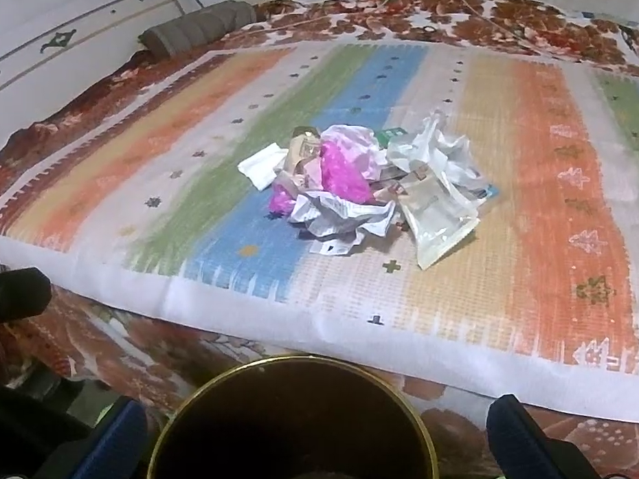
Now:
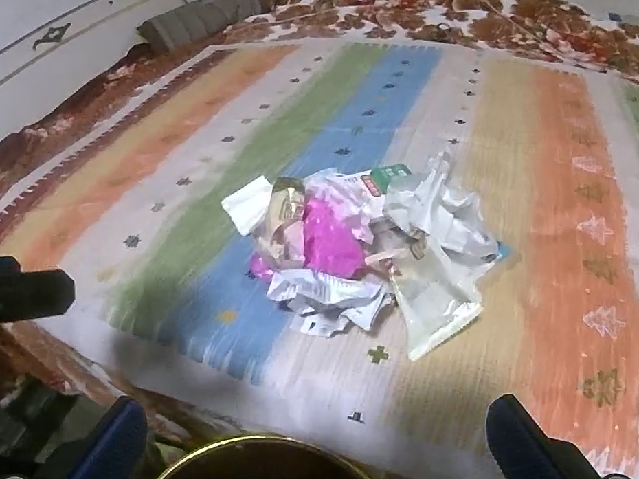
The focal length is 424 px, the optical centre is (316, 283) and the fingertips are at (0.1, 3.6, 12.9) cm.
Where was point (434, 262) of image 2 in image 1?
[435, 186]
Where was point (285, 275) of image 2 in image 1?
[308, 196]
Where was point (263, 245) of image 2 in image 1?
[286, 176]
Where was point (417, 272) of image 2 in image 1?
[421, 196]
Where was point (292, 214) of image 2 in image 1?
[310, 153]
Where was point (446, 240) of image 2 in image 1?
[444, 173]
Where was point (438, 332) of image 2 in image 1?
[443, 245]
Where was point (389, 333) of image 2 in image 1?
[399, 250]
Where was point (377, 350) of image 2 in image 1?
[390, 263]
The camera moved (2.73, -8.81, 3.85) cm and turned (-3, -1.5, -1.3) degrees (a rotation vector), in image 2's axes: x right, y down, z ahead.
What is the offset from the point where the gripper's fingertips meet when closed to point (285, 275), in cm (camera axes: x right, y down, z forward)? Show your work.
Same point in image 1: (308, 196)
Lens distortion: small
Corrected for the turn = (308, 196) rotated by (3, 1.5, 1.3) degrees = (321, 173)
Parallax in y = 173 − 275 = -102 px
Pixels from centre = 173 − 283 = -110 px
Depth = (focal length × move down − pixels from centre × move ahead) ÷ parallax = (424 × (-8.81) − (-110) × 3.85) ÷ (-102) = (-3735.44 − (-423.5)) ÷ (-102) = -3311.94 ÷ (-102) = 32.5 cm
Right of the camera = (x − centre x) × depth ÷ focal length = (285 − 316) × 32.5 ÷ 424 = -2.4 cm
Down from the camera = (y − centre y) × depth ÷ focal length = (275 − 283) × 32.5 ÷ 424 = -0.6 cm
From the fingertips = (right, down, depth) − fingertips = (-2.4, -0.6, 32.5) − (0.1, 3.6, 12.9) = (-2.5, -4.2, 19.6) cm
If I closed now, would that point be between the fingertips? no
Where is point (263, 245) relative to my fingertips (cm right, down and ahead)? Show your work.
Same point in image 1: (286, 176)
Lens distortion: small
Corrected for the turn = (286, 176) rotated by (3, 1.5, 1.3) degrees = (299, 152)
Parallax in y = 152 − 245 = -93 px
Pixels from centre = 152 − 283 = -131 px
Depth = (focal length × move down − pixels from centre × move ahead) ÷ parallax = (424 × (-8.81) − (-131) × 3.85) ÷ (-93) = (-3735.44 − (-504.35)) ÷ (-93) = -3231.09 ÷ (-93) = 34.7 cm
Right of the camera = (x − centre x) × depth ÷ focal length = (263 − 316) × 34.7 ÷ 424 = -4.3 cm
Down from the camera = (y − centre y) × depth ÷ focal length = (245 − 283) × 34.7 ÷ 424 = -3.1 cm
From the fingertips = (right, down, depth) − fingertips = (-4.3, -3.1, 34.7) − (0.1, 3.6, 12.9) = (-4.4, -6.7, 21.8) cm
If I closed now, would that point be between the fingertips? no
